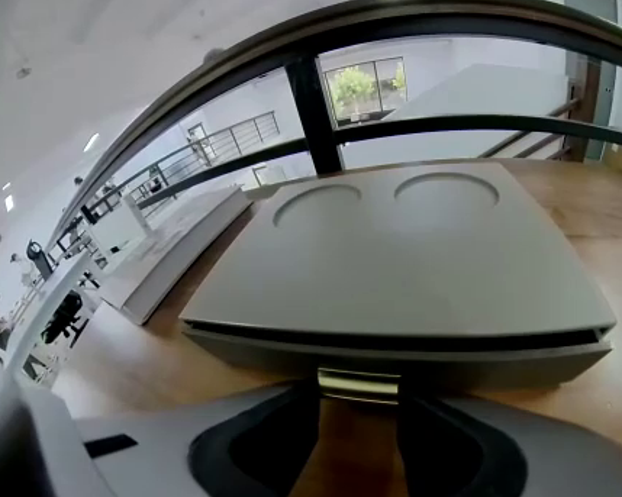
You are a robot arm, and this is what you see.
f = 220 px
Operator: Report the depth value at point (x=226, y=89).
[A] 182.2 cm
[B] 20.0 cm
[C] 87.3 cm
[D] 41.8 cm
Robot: [D] 41.8 cm
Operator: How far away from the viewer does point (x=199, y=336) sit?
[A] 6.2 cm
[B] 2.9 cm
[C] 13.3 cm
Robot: [C] 13.3 cm
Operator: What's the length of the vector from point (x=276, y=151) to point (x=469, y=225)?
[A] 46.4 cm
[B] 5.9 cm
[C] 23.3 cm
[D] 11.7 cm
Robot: [A] 46.4 cm
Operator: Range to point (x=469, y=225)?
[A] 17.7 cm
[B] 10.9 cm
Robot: [B] 10.9 cm
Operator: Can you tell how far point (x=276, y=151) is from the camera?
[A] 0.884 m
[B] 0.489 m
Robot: [B] 0.489 m
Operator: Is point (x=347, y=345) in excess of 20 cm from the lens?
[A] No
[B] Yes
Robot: [A] No
